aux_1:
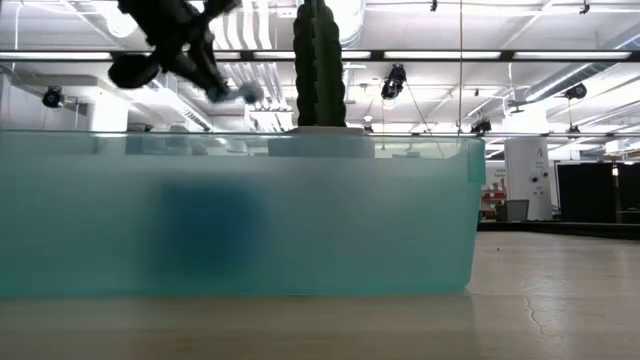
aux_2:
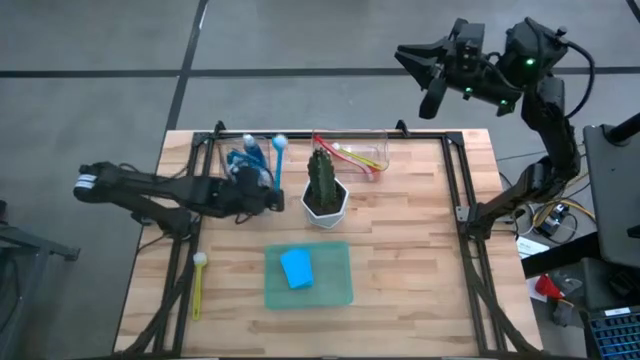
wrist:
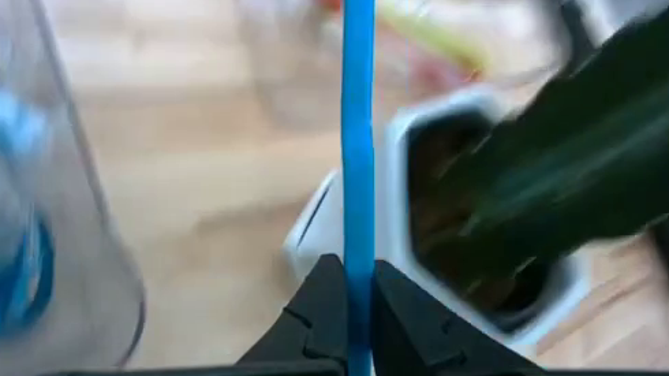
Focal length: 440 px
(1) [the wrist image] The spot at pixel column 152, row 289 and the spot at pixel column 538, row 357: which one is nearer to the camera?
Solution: the spot at pixel column 152, row 289
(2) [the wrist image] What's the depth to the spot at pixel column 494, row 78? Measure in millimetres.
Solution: 513 mm
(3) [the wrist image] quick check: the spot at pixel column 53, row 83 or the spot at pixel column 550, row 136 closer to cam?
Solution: the spot at pixel column 550, row 136
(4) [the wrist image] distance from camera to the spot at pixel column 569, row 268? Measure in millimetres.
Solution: 244 mm
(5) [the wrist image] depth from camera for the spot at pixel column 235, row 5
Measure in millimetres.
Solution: 370 mm
